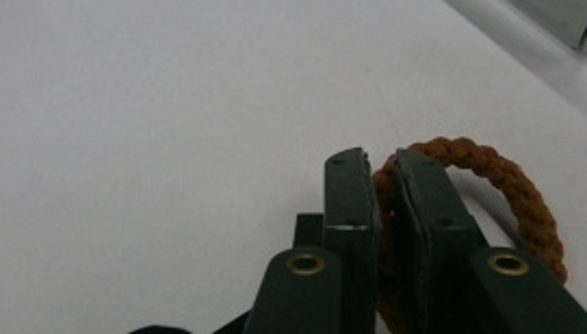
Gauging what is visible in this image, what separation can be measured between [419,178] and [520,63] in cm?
8.8

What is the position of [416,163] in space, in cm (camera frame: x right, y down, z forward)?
(2.5, -0.1, 9.3)

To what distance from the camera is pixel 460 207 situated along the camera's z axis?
0.076 meters

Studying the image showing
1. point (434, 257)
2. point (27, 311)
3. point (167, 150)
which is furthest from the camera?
point (167, 150)

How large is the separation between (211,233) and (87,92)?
0.069 meters

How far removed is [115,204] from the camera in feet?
0.440

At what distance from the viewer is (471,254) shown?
69 mm

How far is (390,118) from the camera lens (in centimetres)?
14.1

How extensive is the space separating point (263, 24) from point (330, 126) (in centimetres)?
5.2

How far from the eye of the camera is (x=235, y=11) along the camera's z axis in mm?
174

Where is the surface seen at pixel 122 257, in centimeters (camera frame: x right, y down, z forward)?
(-4.3, 2.3, 12.5)

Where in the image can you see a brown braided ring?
[510,189]

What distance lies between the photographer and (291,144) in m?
0.140

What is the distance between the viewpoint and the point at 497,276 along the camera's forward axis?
0.205 ft

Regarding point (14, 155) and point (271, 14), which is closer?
point (14, 155)

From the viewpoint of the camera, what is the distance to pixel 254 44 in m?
0.164

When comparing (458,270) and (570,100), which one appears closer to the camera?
(458,270)

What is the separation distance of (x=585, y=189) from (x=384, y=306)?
74mm
